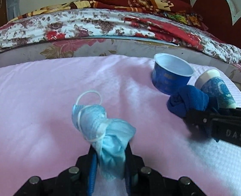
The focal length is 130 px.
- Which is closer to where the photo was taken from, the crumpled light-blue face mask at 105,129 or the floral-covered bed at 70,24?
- The crumpled light-blue face mask
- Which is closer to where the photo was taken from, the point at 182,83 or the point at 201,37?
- The point at 182,83
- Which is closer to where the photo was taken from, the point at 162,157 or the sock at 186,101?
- The point at 162,157
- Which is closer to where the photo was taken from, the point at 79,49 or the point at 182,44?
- The point at 79,49
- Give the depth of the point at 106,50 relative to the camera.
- About 0.369 m
